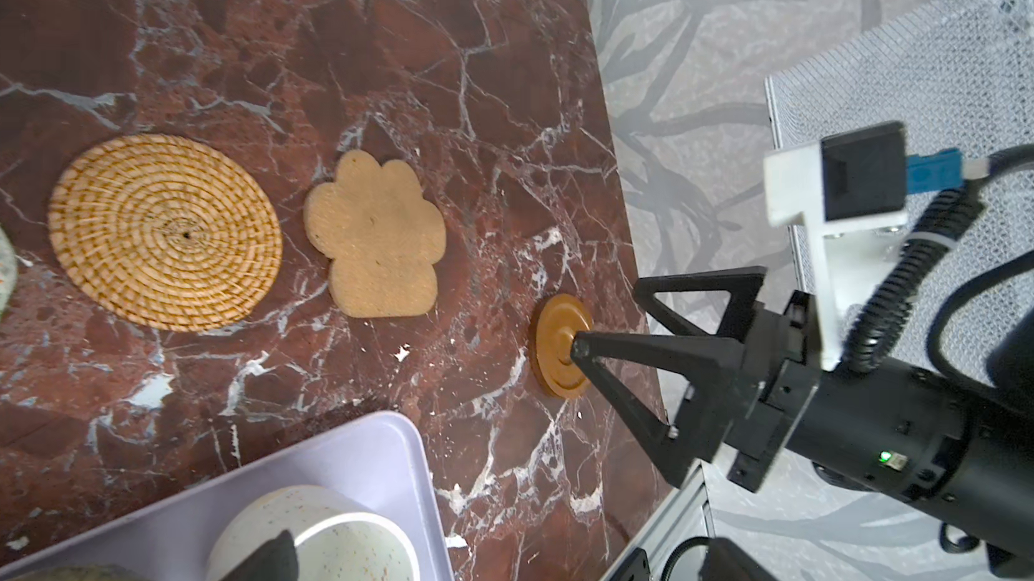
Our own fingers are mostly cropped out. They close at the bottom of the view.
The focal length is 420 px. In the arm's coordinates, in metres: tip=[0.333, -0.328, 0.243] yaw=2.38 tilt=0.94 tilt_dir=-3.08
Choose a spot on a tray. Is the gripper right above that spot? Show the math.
Tray: at (364, 460)
Spot straight below the gripper: (246, 465)
Error right in the picture ≈ 0.080 m
Error up in the picture ≈ -0.005 m
Picture right, in the arm's axes = (cos(yaw), sin(yaw)) = (cos(2.38), sin(2.38)) = (-0.724, 0.690)
Picture up, in the arm's axes = (-sin(yaw), cos(yaw)) = (-0.690, -0.724)
Move = error right * picture right + error up * picture up = 0.080 * (-0.724, 0.690) + (-0.005) * (-0.690, -0.724) = (-0.054, 0.059) m
New position = tip + move = (0.333, -0.328) + (-0.054, 0.059) = (0.279, -0.269) m
Distance to move = sqrt((-0.054)^2 + 0.059^2) = 0.080 m
Lined up (within 0.02 m)? 0.080 >= 0.02, so no
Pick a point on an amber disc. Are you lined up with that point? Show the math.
Amber disc: at (564, 317)
Spot straight below the gripper: (246, 465)
Error right in the picture ≈ 0.305 m
Error up in the picture ≈ 0.119 m
Picture right, in the arm's axes = (cos(yaw), sin(yaw)) = (cos(2.38), sin(2.38)) = (-0.724, 0.690)
Picture up, in the arm's axes = (-sin(yaw), cos(yaw)) = (-0.690, -0.724)
Move = error right * picture right + error up * picture up = 0.305 * (-0.724, 0.690) + 0.119 * (-0.690, -0.724) = (-0.303, 0.124) m
New position = tip + move = (0.333, -0.328) + (-0.303, 0.124) = (0.030, -0.204) m
Distance to move = sqrt((-0.303)^2 + 0.124^2) = 0.327 m
Lined up (within 0.02 m)? 0.327 >= 0.02, so no
